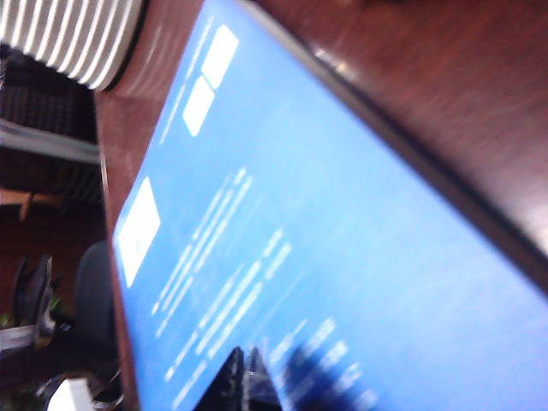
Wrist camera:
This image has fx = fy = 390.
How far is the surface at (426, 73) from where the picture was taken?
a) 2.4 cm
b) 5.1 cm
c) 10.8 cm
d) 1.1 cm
c

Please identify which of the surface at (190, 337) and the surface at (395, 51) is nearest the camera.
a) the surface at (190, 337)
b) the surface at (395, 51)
b

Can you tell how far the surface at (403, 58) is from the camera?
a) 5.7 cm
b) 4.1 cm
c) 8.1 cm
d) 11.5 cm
d

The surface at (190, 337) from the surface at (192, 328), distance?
0.4 cm

